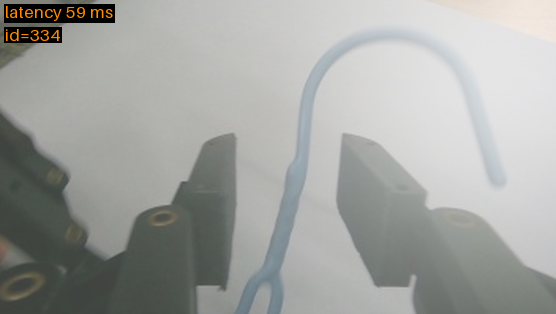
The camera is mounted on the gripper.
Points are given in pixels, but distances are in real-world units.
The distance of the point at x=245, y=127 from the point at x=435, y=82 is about 119 millimeters.
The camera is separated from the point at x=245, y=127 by 202 millimeters.
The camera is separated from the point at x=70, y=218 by 101 millimeters.
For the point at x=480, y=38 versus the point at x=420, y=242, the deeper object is the point at x=480, y=38.
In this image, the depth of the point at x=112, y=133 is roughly 201 millimeters.
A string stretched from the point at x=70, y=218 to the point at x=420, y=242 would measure 96 millimeters.
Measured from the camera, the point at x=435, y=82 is 214 millimeters away.
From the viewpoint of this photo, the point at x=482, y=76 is 215 millimeters away.
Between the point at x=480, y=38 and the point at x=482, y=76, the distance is 33 millimeters.
